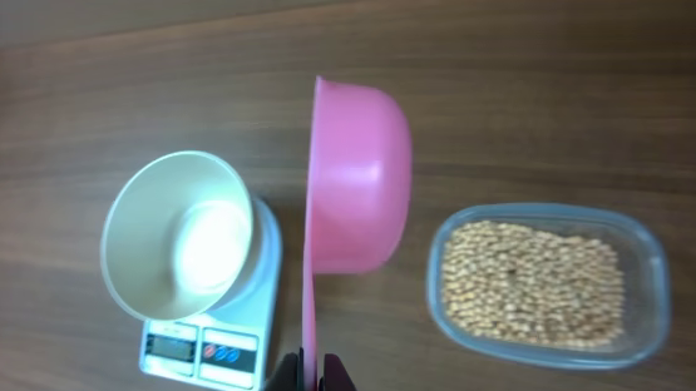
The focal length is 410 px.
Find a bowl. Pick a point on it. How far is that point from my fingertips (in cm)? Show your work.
Where the fingertips would meet: pixel (311, 374), depth ≈ 9.5 cm
Bowl: pixel (564, 219), depth ≈ 31.6 cm
Forward = object depth − fingertip depth = 31.6 − 9.5 = 22.1 cm
Right of the fingertips ≈ 19.8 cm
Down from the fingertips ≈ -3.9 cm
Straight-line distance = √(forward² + right² + down²) = √(22.1² + 19.8² + (-3.9)²) = 29.9 cm
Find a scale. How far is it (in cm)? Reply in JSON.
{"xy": [206, 350], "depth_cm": 43.6}
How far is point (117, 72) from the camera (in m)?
0.621
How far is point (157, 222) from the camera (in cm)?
44.8
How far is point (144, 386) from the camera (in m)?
0.469
